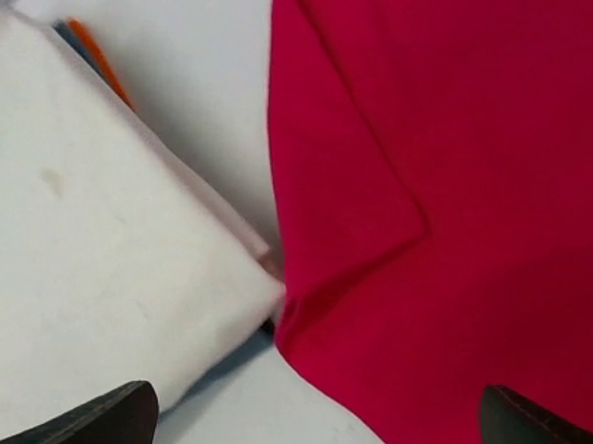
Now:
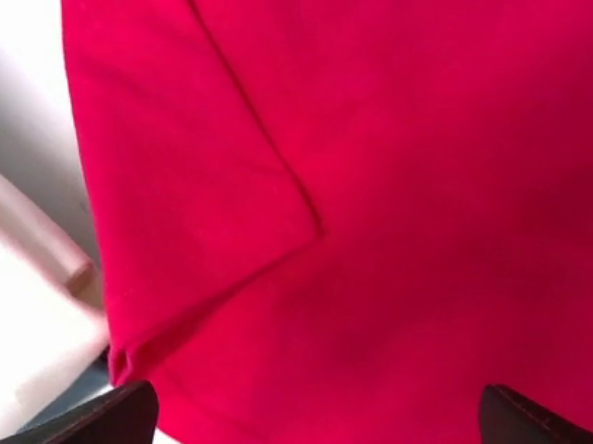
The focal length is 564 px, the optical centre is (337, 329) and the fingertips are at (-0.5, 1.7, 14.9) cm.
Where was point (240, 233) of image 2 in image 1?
[372, 229]
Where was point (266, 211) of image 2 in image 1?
[389, 215]
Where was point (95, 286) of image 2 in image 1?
[277, 261]
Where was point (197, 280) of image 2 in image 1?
[343, 260]
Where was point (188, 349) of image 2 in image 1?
[330, 315]
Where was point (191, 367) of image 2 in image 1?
[331, 328]
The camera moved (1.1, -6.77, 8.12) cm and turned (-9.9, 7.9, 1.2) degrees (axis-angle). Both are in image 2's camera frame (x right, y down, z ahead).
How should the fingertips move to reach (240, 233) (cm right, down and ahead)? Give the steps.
Same point in image 1: (372, 229)
Lens distortion: small
Without the rotation = (372, 229) rotated by (9.9, -7.9, -1.2) degrees = (290, 124)
Shift in y = 124 - 233 = -109 px
Pixels from centre = 124 - 329 = -205 px
Depth = (focal length * move down - pixels from centre * move ahead) / shift = (564 * (-6.77) - (-205) * 8.12) / (-109) = (-3818.28 - (-1664.6)) / (-109) = -2153.68 / (-109) = 19.8 cm
Right of the camera = (x - centre x) * depth / focal length = (240 - 337) * 19.8 / 564 = -3.4 cm
Down from the camera = (y - centre y) * depth / focal length = (233 - 329) * 19.8 / 564 = -3.4 cm
From the fingertips = (right, down, depth) - fingertips = (-3.4, -3.4, 19.8) - (-0.5, 1.7, 14.9) = (-2.9, -5.1, 4.9) cm
Between the fingers? no
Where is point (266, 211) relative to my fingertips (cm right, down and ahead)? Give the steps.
Same point in image 1: (389, 215)
Lens distortion: small
Without the rotation = (389, 215) rotated by (9.9, -7.9, -1.2) degrees = (308, 109)
Shift in y = 109 - 211 = -102 px
Pixels from centre = 109 - 329 = -220 px
Depth = (focal length * move down - pixels from centre * move ahead) / shift = (564 * (-6.77) - (-220) * 8.12) / (-102) = (-3818.28 - (-1786.4)) / (-102) = -2031.88 / (-102) = 19.9 cm
Right of the camera = (x - centre x) * depth / focal length = (266 - 337) * 19.9 / 564 = -2.5 cm
Down from the camera = (y - centre y) * depth / focal length = (211 - 329) * 19.9 / 564 = -4.2 cm
From the fingertips = (right, down, depth) - fingertips = (-2.5, -4.2, 19.9) - (-0.5, 1.7, 14.9) = (-2.0, -5.9, 5.0) cm
Between the fingers? no
